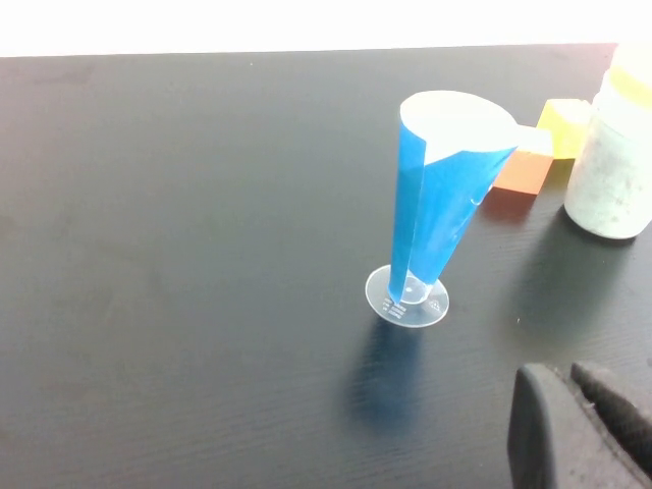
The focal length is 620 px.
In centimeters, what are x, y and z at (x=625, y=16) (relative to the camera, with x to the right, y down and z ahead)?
(35.7, -28.3, 75.3)

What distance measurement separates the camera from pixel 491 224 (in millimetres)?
452

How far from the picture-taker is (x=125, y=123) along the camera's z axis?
19.06 inches

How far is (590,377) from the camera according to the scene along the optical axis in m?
0.106

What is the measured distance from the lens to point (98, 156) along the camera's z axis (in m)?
0.448

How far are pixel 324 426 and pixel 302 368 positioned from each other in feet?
0.120

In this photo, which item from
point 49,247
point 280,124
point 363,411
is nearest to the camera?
point 363,411

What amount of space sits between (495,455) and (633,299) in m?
0.170

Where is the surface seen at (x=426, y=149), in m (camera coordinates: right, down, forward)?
(0.045, -0.047, 0.284)

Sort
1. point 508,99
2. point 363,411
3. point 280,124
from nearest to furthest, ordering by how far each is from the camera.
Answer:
point 363,411 → point 280,124 → point 508,99

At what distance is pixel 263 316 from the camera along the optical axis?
1.165 ft

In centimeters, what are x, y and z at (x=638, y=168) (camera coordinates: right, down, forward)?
(19.8, -5.3, 40.0)

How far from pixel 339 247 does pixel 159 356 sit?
14.1 centimetres

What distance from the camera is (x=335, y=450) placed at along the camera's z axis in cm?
29.7

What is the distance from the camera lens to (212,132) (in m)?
0.493

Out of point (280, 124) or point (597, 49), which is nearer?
point (280, 124)

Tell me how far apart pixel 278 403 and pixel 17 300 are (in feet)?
0.508

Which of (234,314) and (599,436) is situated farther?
(234,314)

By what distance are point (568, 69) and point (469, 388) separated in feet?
1.581

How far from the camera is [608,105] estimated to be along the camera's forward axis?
0.394 meters

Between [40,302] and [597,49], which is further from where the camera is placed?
[597,49]

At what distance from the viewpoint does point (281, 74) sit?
23.08 inches

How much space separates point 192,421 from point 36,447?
0.224ft
